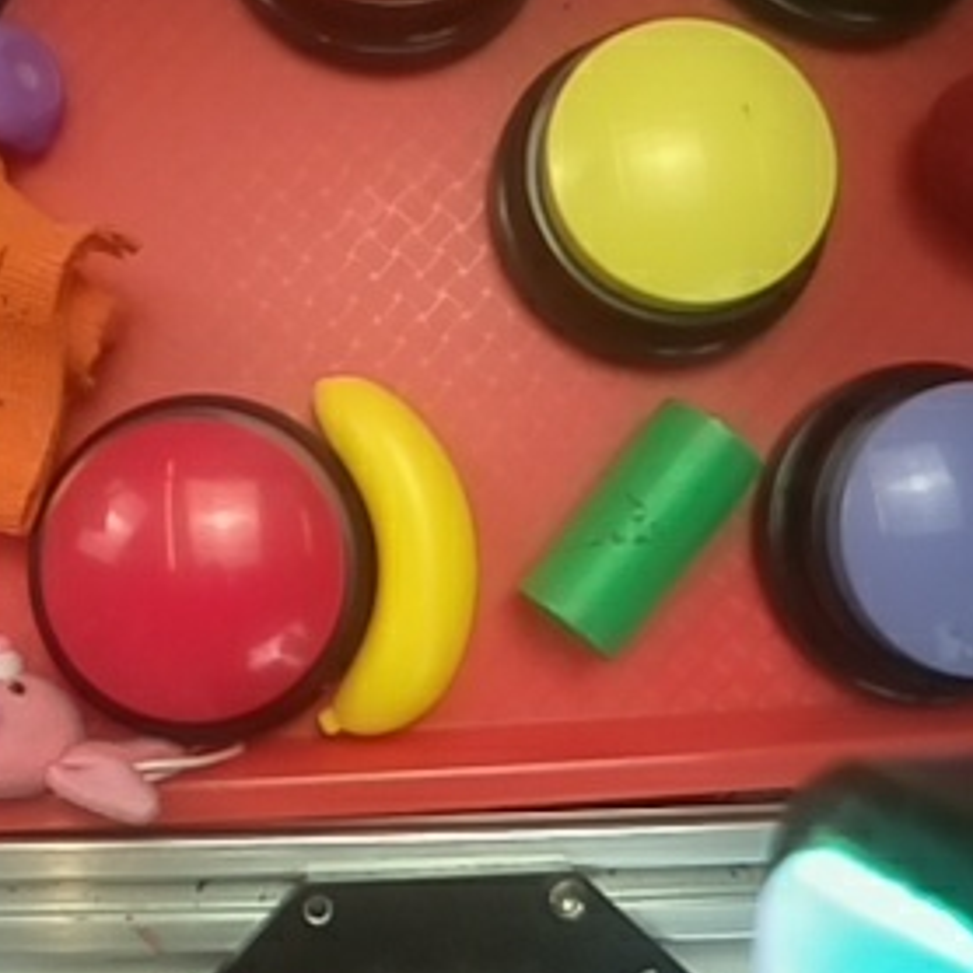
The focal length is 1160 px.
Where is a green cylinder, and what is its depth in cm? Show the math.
Position in the image: (645, 523)
Endpoints: (561, 628), (727, 425)
Span in pixels = √((727 − 561)² + (628 − 425)²) = 262 px
Actual span ≈ 6.2 cm
Depth = focal length × actual span ÷ span in pixels = 1160 × 6.2 ÷ 262 = 27.5 cm
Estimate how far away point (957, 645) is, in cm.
26.7
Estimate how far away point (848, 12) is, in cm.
30.0
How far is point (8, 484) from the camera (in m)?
0.279
